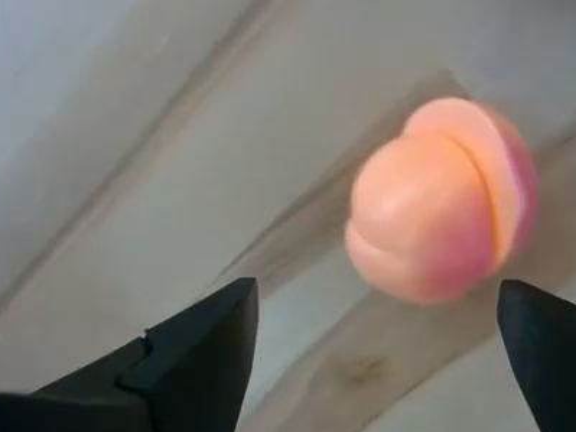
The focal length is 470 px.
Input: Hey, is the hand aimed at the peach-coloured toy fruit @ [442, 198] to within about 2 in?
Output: Yes
